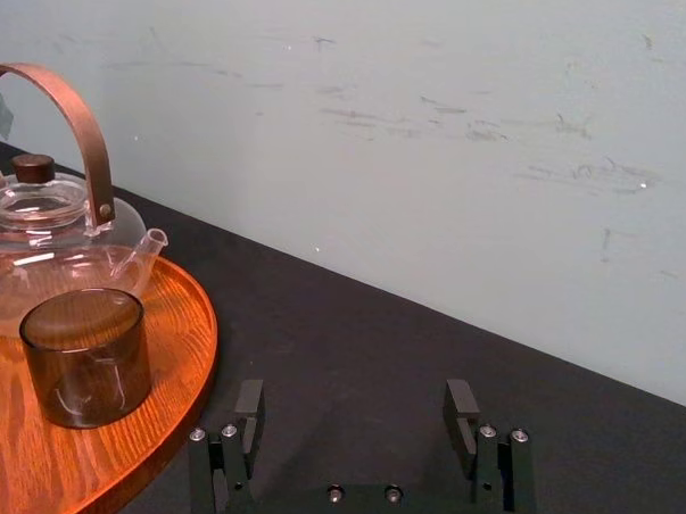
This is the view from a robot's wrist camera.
Which is closer to where the photo was taken from, the point at x=211, y=31 or the tray at x=183, y=321? the tray at x=183, y=321
Can you tell how far the point at x=477, y=463 is from the camera? around 14.4 centimeters
Need depth of the point at x=198, y=304 from the camera. around 38.8 centimeters
Would you say the point at x=558, y=500 sits under 50 centimeters away from the camera? True or false? true
If I'm looking through this camera, how far away is the point at x=447, y=486? around 25.9 centimeters
I'm wondering how far the point at x=447, y=486 is from the tray at x=183, y=321. around 23.5 centimeters
What is the Euclidean distance between the point at x=198, y=304 and the point at x=453, y=494? around 25.0 centimeters
